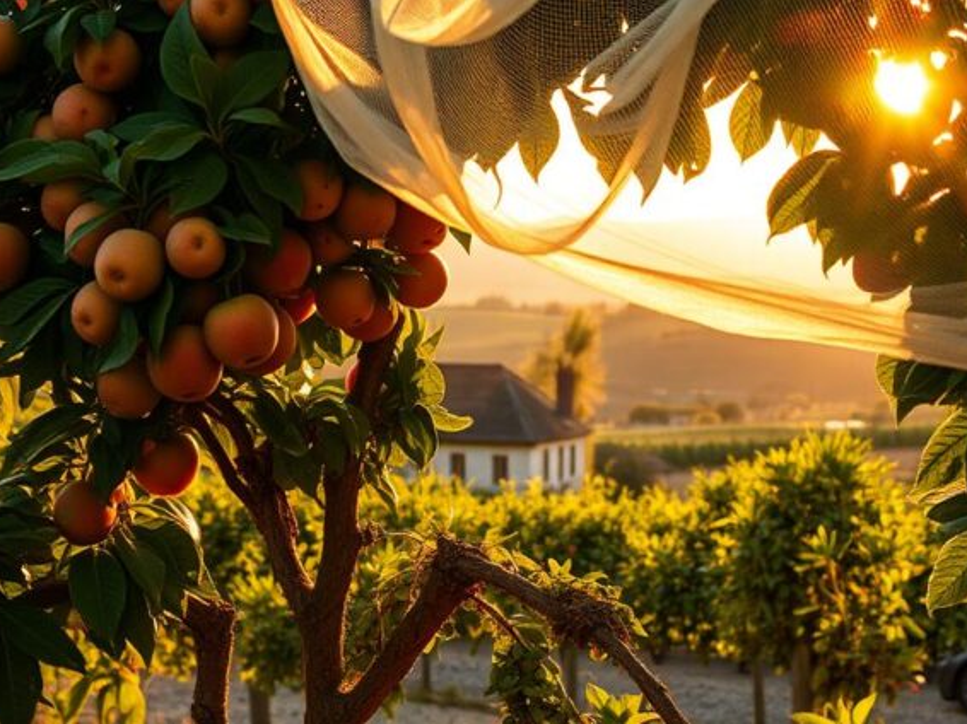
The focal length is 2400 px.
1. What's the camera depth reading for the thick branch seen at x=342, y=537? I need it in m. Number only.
2.79
